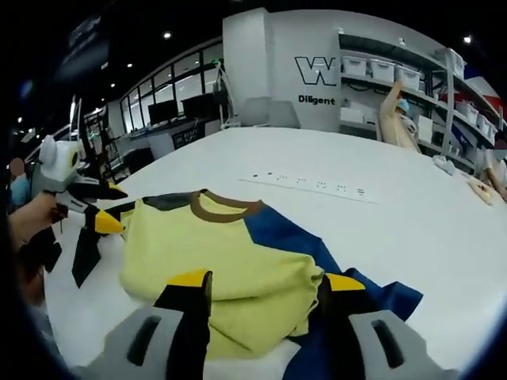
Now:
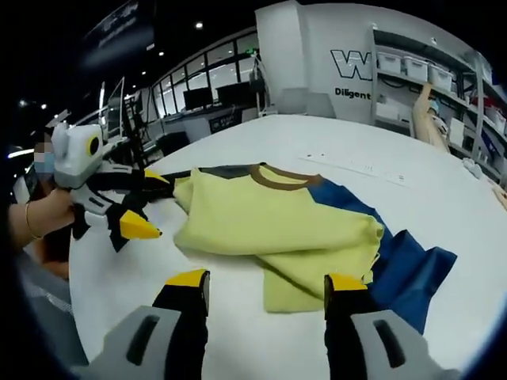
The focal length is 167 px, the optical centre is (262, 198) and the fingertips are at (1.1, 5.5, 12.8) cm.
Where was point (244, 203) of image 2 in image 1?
[179, 240]
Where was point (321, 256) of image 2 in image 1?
[253, 305]
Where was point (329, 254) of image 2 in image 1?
[262, 303]
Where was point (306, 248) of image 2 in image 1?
[238, 297]
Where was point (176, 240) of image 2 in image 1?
[121, 280]
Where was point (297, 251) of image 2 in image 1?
[229, 300]
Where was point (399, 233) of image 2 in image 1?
[346, 273]
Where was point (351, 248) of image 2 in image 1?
[285, 295]
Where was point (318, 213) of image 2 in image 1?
[253, 251]
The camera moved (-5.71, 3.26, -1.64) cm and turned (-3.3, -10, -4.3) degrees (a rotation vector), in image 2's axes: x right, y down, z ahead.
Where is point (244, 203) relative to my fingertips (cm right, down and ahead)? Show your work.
Match in image 1: (179, 240)
Lens distortion: too large to triangulate
Estimated depth ≈ 25.2 cm
Right of the camera = (x - centre x) * depth / focal length = (244 - 262) * 25.2 / 167 = -2.7 cm
Down from the camera = (y - centre y) * depth / focal length = (203 - 198) * 25.2 / 167 = 0.8 cm
Offset = (right, down, depth) - fingertips = (-2.7, 0.8, 25.2) - (1.1, 5.5, 12.8) = (-3.8, -4.7, 12.4) cm
Between the fingers? no
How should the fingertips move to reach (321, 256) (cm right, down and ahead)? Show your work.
Match in image 1: (253, 305)
Lens distortion: too large to triangulate
Estimated depth ≈ 16.1 cm
Right of the camera ≈ 6.1 cm
Down from the camera ≈ 6.1 cm
Offset = (right, down, depth) - fingertips = (6.1, 6.1, 16.1) - (1.1, 5.5, 12.8) = (5.0, 0.6, 3.3) cm
Between the fingers? no
